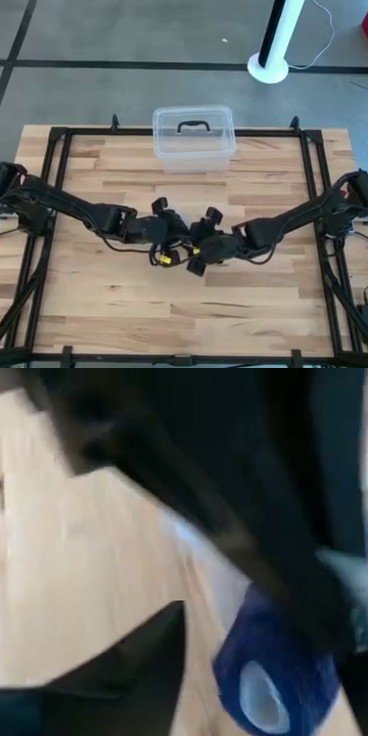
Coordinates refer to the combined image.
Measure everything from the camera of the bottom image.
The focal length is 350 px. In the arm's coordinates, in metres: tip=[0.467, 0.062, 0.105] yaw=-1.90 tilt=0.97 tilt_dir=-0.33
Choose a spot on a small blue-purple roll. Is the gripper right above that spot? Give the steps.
Small blue-purple roll: pixel (273, 675)
Where the gripper would land: (262, 619)
Offset right in the image ≈ 0.001 m
Offset up in the image ≈ -0.020 m
Image right, in the arm's axes = (cos(yaw), sin(yaw)) = (cos(-1.90), sin(-1.90)) = (-0.323, -0.946)
Image up, in the arm's axes = (-sin(yaw), cos(yaw)) = (0.946, -0.323)
Move = offset right × image right + offset up × image up = 0.001 × (-0.323, -0.946) + (-0.020) × (0.946, -0.323) = (-0.019, 0.006) m
Goal = tip + move = (0.467, 0.062) + (-0.019, 0.006) = (0.448, 0.068) m
Distance to move = √((-0.019)² + 0.006²) = 0.01992 m
Lined up (within 0.02 m)? 0.01992 < 0.02, so yes
